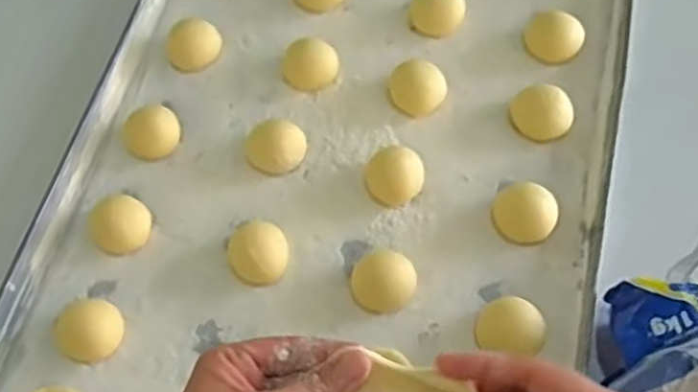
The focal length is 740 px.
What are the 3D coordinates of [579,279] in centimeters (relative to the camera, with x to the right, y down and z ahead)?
(16.6, 6.2, 54.1)

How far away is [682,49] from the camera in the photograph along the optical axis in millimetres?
648

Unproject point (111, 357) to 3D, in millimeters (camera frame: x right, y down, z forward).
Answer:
(-169, 115, 507)

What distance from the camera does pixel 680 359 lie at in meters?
0.413

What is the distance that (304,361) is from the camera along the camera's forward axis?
35.9cm

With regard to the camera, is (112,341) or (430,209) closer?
(112,341)

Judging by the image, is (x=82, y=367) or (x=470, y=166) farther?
(x=470, y=166)

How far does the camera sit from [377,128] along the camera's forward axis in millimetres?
611

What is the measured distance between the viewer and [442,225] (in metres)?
0.569

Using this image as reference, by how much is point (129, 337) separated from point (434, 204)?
249mm

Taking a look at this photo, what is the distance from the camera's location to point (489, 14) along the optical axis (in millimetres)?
666

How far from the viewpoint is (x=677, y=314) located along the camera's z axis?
470 mm

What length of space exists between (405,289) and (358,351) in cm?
18.1

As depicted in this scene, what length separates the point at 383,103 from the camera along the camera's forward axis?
2.043 feet

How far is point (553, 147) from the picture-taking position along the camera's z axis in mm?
599

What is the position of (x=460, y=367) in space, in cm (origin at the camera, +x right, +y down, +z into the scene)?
(5.1, 7.9, 33.5)

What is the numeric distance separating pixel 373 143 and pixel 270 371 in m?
0.280

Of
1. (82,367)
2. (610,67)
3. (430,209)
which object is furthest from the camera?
(610,67)

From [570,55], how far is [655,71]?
72mm

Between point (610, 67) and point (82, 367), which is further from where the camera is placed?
point (610, 67)

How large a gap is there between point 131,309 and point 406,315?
0.200 metres

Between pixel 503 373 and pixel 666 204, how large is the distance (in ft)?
1.026

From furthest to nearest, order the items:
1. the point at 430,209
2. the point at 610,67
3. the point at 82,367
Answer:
1. the point at 610,67
2. the point at 430,209
3. the point at 82,367
